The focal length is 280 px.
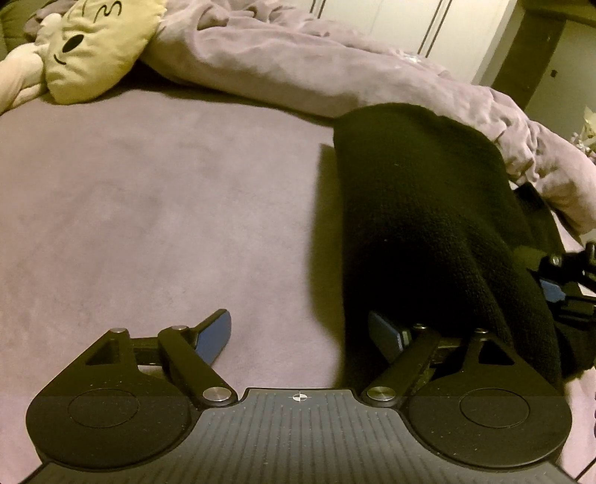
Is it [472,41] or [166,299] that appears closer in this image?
[166,299]

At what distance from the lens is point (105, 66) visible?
271mm

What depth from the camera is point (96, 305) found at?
13.3 centimetres

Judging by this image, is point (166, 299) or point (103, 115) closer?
point (166, 299)

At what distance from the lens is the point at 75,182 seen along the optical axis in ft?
0.633

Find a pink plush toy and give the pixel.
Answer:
[16, 77]

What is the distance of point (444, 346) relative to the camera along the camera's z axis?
3.40 inches

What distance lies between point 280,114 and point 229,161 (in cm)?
15.7

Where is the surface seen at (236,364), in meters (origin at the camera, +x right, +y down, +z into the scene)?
(-0.034, 0.064, 0.138)

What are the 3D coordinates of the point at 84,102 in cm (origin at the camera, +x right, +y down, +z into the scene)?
(-33.8, -22.6, 29.6)

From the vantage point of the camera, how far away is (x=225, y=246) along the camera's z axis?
19.2cm

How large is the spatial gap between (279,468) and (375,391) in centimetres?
3.3

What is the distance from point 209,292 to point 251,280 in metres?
0.029

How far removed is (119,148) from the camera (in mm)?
238

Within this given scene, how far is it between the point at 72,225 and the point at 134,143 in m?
0.129

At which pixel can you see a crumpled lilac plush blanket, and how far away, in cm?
[298, 63], 34.2 cm

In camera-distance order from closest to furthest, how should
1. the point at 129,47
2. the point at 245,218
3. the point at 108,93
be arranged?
the point at 245,218, the point at 129,47, the point at 108,93

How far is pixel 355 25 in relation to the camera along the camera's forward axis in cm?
142.1

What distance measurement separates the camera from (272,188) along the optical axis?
251mm

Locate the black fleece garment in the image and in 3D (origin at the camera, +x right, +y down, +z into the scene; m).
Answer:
(428, 223), at (0.061, -0.011, 0.122)

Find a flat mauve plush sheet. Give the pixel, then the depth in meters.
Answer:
[148,208], 0.196 meters
